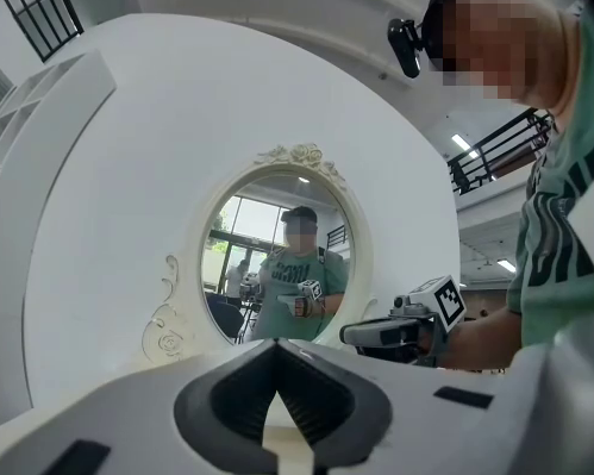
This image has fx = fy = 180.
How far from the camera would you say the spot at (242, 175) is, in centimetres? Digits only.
48.9

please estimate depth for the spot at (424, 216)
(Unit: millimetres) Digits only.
741

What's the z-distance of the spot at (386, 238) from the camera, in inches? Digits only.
25.3

